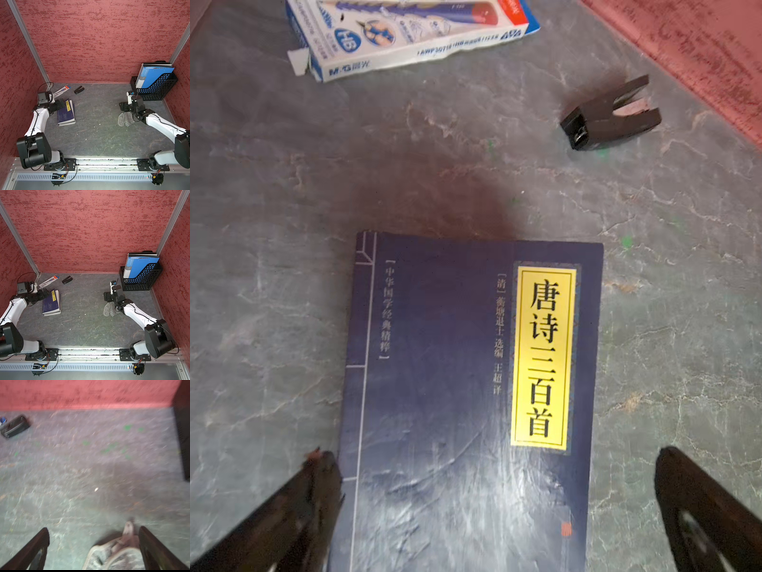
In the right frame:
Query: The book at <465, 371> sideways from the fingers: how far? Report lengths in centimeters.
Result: left by 1.8
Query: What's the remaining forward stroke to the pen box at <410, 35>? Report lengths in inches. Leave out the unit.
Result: 9.1
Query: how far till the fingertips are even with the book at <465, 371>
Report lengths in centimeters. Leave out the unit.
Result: 7.4
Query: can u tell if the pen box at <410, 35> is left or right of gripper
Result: left
